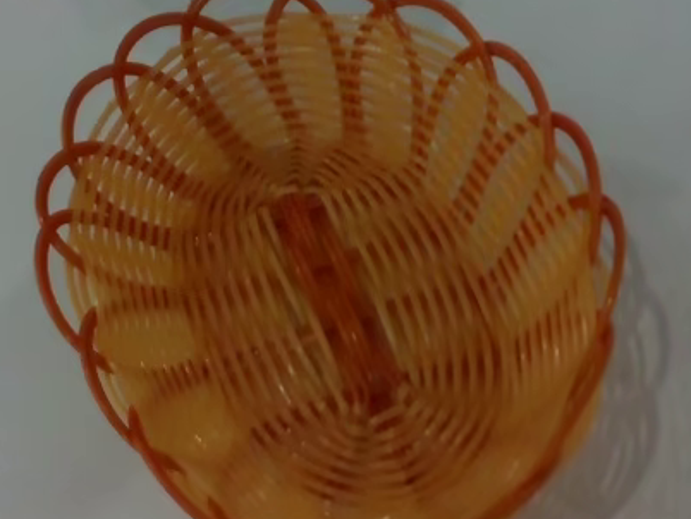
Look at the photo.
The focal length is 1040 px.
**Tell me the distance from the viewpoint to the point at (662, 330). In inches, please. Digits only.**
11.5

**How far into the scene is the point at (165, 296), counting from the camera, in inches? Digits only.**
11.4

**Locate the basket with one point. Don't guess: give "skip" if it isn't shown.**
(336, 267)

